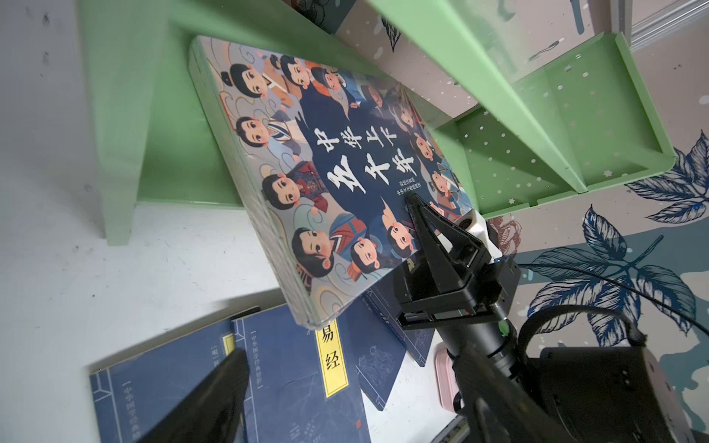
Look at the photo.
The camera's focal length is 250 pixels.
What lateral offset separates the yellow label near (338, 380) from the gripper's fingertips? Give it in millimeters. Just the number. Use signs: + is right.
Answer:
-15
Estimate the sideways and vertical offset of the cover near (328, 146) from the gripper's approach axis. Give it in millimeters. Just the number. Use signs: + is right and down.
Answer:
-16, -48
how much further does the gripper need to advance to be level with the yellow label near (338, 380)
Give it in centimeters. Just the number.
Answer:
11.8
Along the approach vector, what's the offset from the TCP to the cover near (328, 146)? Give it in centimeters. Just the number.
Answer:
12.4
